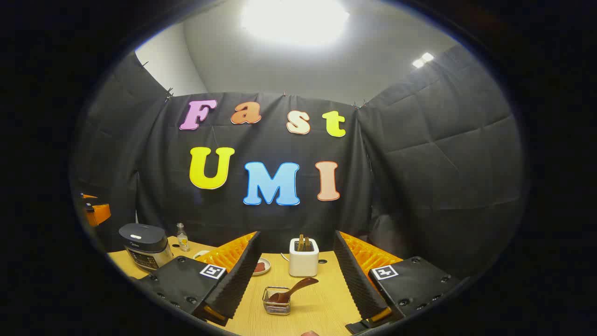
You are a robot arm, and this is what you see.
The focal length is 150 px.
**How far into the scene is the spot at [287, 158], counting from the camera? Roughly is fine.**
1065 mm

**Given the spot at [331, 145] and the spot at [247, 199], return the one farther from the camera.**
the spot at [331, 145]

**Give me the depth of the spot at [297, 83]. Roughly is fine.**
2395 mm

